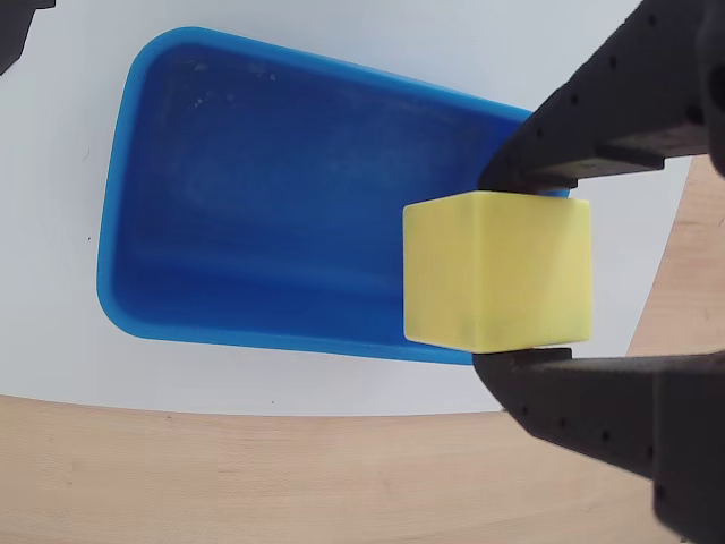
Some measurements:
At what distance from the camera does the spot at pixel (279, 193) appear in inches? 9.2
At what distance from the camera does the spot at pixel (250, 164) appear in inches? 8.9
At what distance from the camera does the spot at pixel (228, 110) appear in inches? 8.6
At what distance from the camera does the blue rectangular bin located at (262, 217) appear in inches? 9.2
